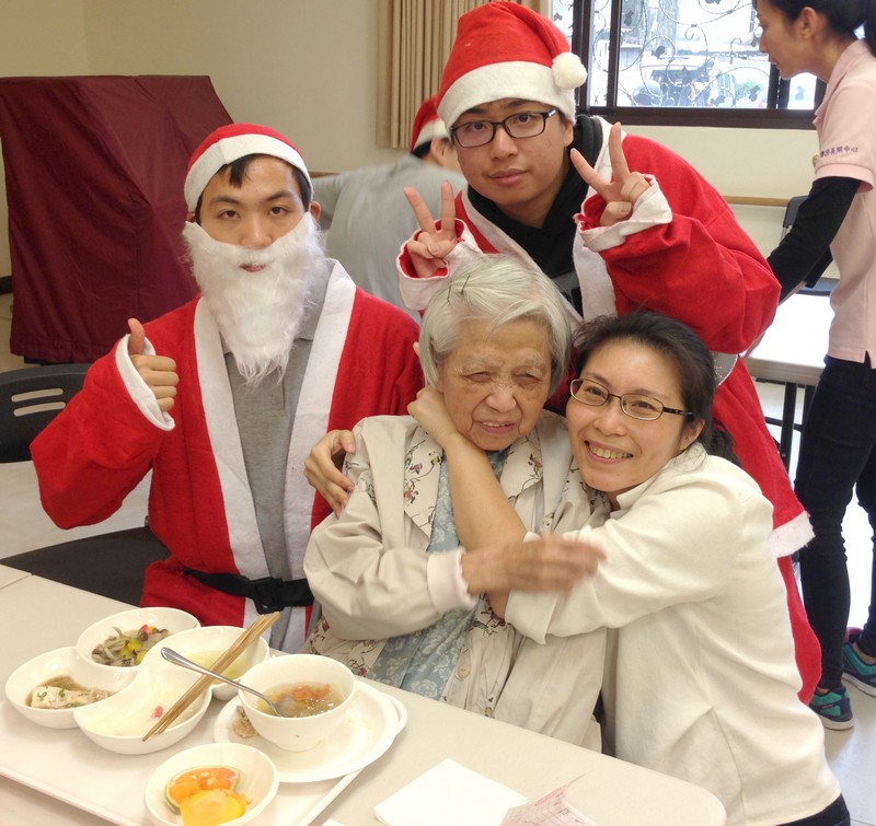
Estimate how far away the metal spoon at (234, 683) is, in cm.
116.3
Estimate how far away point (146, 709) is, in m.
1.157
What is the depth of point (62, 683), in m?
1.217
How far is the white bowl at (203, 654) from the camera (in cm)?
129.1
